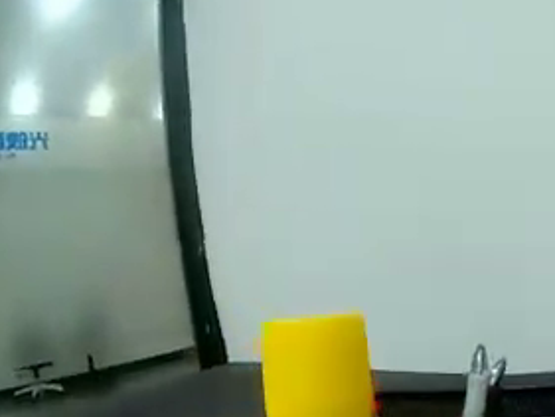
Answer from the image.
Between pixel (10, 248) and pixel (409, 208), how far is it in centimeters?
The distance is about 74.2 cm.
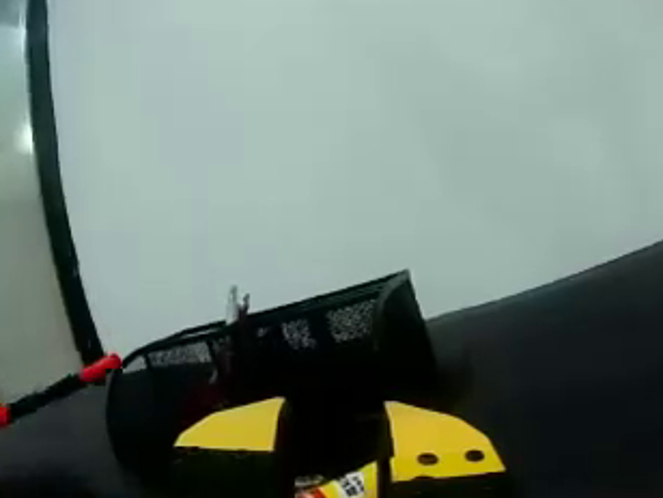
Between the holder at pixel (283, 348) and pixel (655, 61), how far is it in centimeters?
The distance is about 56.0 cm.
